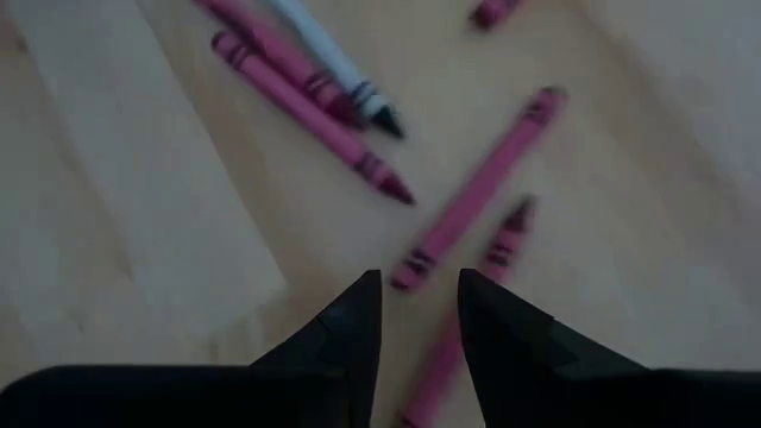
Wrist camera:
1. How far away from the viewer does the purple crayon at 447,357 sit? Use a full sentence.
In camera coordinates, the purple crayon at 447,357 has a depth of 123 mm.
2. What is the remaining forward travel for the fingers to reach the red crayon at 310,79? Use a full sentence.
Ignoring sideways offset, the red crayon at 310,79 is ahead of the fingertips along the gripper's pointing direction by 46 mm.
3. how much do i slide the jaws over and up or down so they're lined up on the magenta crayon at 231,48
Use a full sentence.
Before approaching the magenta crayon at 231,48, the arm must first move 66 mm left and 64 mm up.
